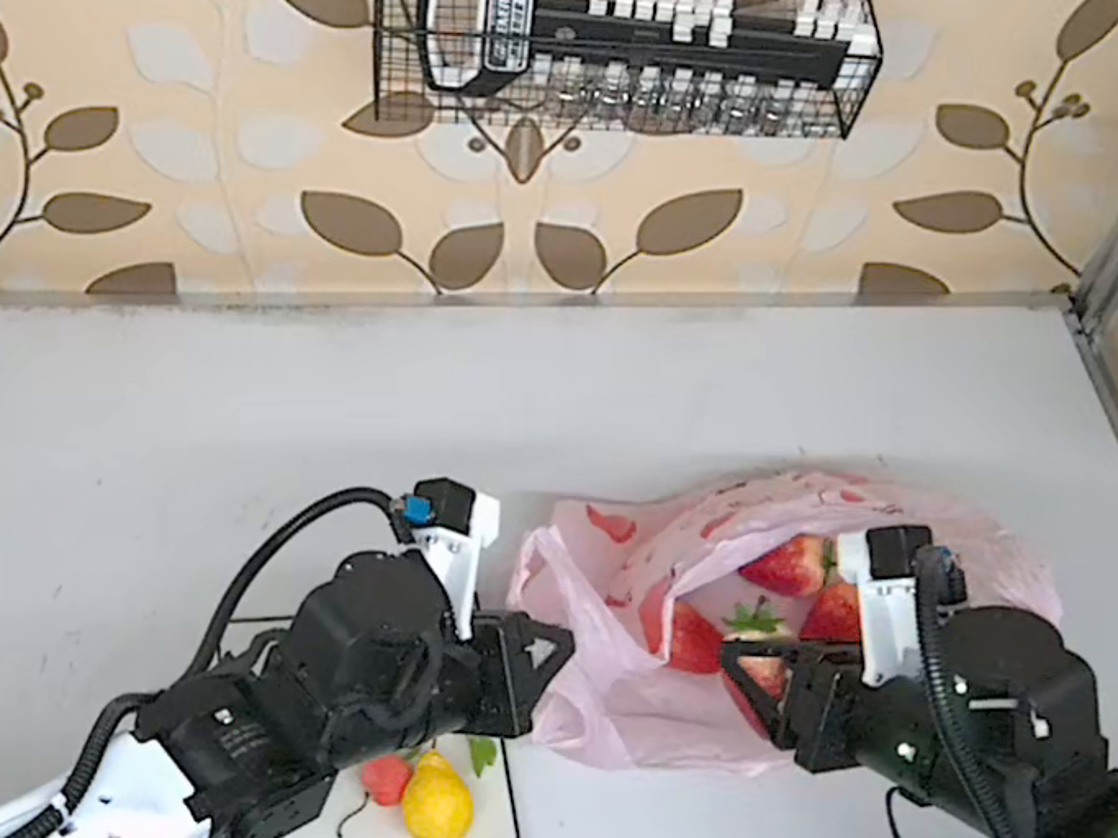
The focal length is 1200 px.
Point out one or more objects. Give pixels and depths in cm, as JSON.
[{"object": "black test tube rack", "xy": [635, 48], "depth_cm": 86.6}]
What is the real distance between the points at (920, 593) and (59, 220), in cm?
91.3
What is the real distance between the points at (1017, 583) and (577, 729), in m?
0.269
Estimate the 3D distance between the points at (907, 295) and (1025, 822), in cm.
77.3
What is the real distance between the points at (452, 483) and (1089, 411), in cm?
75.2
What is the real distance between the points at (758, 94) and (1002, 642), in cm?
45.5
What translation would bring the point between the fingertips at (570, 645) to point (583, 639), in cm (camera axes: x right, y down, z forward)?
0.9, -0.3, 0.9
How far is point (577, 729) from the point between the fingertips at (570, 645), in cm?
5.1
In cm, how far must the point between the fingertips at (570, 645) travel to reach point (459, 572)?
11.0
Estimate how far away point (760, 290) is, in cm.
125.8
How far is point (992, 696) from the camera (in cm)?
58.4
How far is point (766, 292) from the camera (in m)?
1.258
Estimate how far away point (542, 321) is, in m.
1.232
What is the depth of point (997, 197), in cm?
116.8
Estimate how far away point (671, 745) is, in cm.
83.6
